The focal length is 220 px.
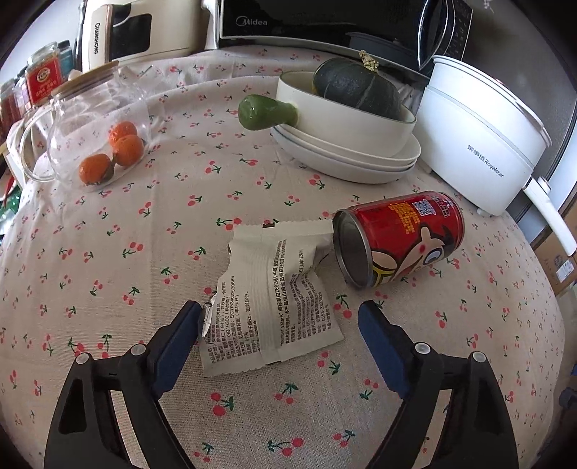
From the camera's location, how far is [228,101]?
0.897 ft

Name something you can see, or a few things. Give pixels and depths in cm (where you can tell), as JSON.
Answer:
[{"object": "white electric pot", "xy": [479, 144]}, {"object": "white bowl", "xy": [343, 119], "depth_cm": 15.1}, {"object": "dark green squash", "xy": [356, 86], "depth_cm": 15.6}, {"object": "red drink can", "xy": [400, 237], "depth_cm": 10.6}, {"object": "whole desk", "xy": [144, 224], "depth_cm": 14.9}, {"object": "cream appliance", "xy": [122, 32]}]

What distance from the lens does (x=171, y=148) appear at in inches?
8.38

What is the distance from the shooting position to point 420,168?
0.842 feet

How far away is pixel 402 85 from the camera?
1.023 ft

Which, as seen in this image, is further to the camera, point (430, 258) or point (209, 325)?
point (430, 258)

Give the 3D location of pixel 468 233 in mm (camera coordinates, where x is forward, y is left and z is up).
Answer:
(188, -217, 12)

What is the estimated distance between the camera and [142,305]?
112mm

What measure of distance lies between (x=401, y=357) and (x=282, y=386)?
6.3cm

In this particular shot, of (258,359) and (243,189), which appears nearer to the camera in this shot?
(258,359)

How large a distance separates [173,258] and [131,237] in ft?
0.147

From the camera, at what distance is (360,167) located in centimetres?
17.2

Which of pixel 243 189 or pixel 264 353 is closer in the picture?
pixel 264 353

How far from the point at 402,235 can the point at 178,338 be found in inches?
4.73

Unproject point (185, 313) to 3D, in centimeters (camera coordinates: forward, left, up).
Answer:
(9.5, 4.6, -3.3)

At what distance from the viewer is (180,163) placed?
197mm

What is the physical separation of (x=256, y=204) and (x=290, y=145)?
0.063 metres

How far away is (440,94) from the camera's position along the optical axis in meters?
0.185
